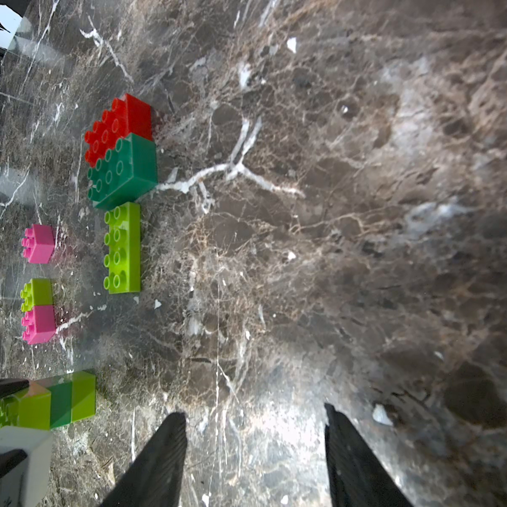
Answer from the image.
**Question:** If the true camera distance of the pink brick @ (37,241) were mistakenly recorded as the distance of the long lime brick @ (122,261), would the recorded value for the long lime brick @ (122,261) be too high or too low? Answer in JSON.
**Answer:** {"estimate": "too high"}

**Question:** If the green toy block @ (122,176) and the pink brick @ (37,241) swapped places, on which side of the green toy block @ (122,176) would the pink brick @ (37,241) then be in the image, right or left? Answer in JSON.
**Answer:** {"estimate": "right"}

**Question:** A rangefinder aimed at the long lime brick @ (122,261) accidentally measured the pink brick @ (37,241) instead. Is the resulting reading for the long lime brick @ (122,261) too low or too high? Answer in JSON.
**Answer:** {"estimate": "too high"}

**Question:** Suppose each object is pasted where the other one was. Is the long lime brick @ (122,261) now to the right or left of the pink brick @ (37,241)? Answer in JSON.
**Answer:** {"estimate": "left"}

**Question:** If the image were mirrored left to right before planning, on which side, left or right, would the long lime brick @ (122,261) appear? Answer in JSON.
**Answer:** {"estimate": "right"}

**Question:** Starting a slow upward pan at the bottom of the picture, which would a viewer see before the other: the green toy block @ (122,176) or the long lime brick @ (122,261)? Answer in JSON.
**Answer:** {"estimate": "the long lime brick"}

